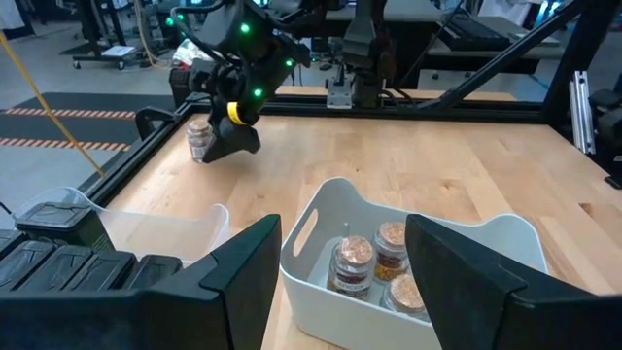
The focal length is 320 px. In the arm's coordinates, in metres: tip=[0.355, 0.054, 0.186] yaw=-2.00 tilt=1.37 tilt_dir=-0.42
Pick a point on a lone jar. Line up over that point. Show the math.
Lone jar: pixel (199, 138)
Going straight down, the gripper lands: below the picture
Offset right in the picture ≈ -0.191 m
Offset up in the picture ≈ 0.362 m
Picture right, in the arm's axes = (cos(yaw), sin(yaw)) = (cos(-2.00), sin(-2.00)) = (-0.416, -0.909)
Picture up, in the arm's axes = (-sin(yaw), cos(yaw)) = (0.909, -0.416)
Move = offset right × picture right + offset up × picture up = -0.191 × (-0.416, -0.909) + 0.362 × (0.909, -0.416) = (0.409, 0.023) m
New position = tip + move = (0.355, 0.054) + (0.409, 0.023) = (0.764, 0.077) m
Distance to move = √(0.409² + 0.023²) = 0.410 m
Already lined up (within 0.02 m)? 0.410 ≥ 0.02, so no
